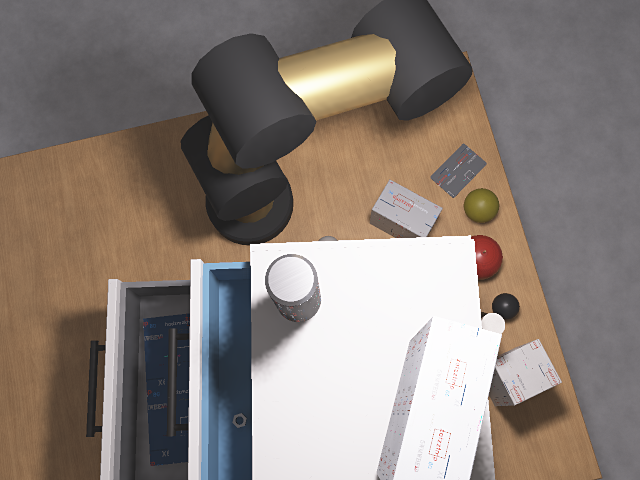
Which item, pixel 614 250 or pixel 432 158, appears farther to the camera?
pixel 614 250

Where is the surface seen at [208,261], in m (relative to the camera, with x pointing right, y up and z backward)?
(-0.185, -0.036, -1.159)

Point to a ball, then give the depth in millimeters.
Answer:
(481,205), 1112 millimeters

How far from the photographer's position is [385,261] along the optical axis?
2.725 feet

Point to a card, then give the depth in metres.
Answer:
(458, 170), 1.184 metres

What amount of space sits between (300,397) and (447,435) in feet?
0.841

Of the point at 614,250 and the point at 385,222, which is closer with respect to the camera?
the point at 385,222

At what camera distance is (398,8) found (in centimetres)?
85.0

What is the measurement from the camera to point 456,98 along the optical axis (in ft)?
3.991

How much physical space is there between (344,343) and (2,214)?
0.703 m

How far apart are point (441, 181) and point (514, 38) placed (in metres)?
0.946

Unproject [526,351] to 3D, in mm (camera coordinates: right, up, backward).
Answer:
(289, -156, -980)

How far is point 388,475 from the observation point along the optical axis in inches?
24.34

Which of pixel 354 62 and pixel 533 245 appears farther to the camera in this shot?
pixel 533 245

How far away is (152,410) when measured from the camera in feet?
3.199

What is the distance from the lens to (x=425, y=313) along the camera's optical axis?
81.4cm

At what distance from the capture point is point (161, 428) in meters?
0.969

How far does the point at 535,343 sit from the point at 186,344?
493 mm

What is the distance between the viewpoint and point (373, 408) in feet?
2.593
